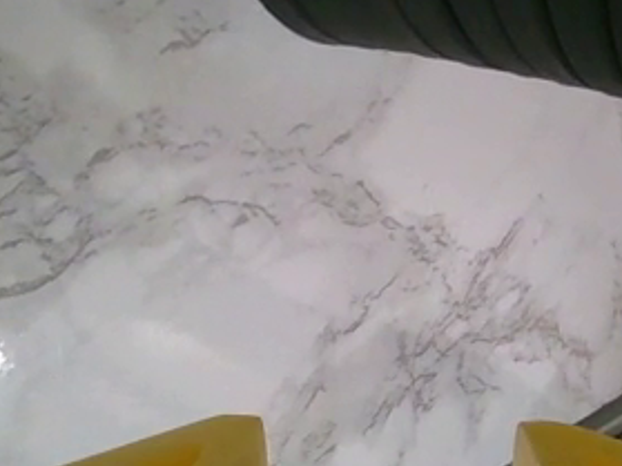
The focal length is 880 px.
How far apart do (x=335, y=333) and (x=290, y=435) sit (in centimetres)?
2.7

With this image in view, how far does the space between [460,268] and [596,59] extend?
148 mm

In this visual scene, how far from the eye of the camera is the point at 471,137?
0.847ft

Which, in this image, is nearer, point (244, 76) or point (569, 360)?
point (244, 76)

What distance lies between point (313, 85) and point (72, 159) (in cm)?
6.4

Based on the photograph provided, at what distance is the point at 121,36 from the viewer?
152mm

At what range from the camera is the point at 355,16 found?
0.162 metres

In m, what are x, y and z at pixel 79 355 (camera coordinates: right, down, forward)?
(-0.041, 0.022, 0.162)

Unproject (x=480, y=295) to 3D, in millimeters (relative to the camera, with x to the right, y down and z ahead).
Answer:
(56, 20, 286)

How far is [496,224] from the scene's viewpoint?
0.284m

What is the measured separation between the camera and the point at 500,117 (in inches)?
10.63

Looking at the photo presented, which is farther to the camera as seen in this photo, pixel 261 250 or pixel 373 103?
pixel 373 103

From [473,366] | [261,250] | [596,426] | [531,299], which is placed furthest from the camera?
[596,426]

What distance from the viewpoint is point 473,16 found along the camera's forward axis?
0.453ft

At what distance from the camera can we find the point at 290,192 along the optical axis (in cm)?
19.8

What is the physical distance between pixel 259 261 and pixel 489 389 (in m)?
0.145

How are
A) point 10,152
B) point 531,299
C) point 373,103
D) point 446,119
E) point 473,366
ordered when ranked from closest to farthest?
point 10,152, point 373,103, point 446,119, point 473,366, point 531,299

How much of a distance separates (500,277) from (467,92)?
0.246 ft

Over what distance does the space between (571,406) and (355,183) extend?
0.721 ft

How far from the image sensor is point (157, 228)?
16.9 centimetres

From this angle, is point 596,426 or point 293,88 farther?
point 596,426

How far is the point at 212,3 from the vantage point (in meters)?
0.167

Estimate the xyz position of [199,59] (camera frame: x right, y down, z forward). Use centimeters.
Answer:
(-2.1, -3.3, 16.7)
